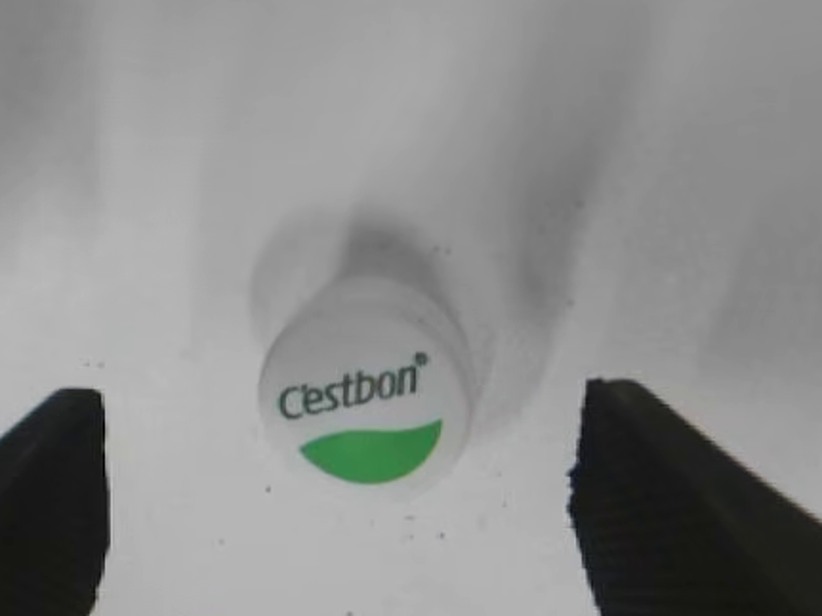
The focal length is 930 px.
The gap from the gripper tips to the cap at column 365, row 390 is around 1.1 centimeters.
